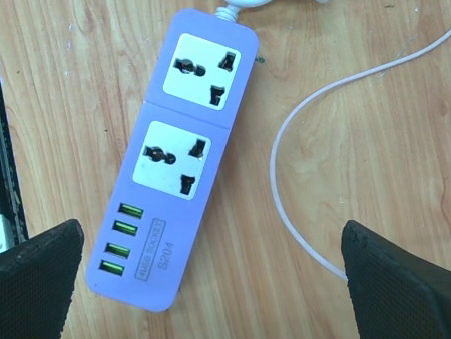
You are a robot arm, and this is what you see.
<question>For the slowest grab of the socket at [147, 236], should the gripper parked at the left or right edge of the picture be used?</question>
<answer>Right.</answer>
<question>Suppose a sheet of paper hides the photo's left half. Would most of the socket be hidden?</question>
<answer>Yes.</answer>
